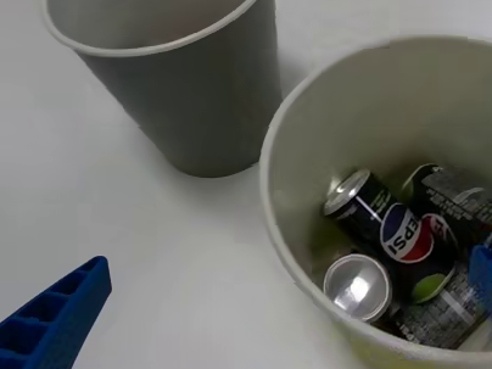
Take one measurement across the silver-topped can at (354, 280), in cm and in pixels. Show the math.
Physical span ~ 5.0 cm
Endpoints: (336, 262), (386, 312)
Span in pixels = sqrt((386 - 336)**2 + (312 - 262)**2) = 71 px
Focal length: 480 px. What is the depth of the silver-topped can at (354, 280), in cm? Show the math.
Depth = focal length * physical span / span in pixels = 480 * 5.0 / 71 = 33.8 cm
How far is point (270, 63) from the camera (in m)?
0.46
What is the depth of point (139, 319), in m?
0.46
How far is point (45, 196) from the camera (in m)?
0.56
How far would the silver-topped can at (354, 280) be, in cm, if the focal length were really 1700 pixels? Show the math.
Depth = focal length * physical span / span in pixels = 1700 * 5.0 / 71 = 119.7 cm
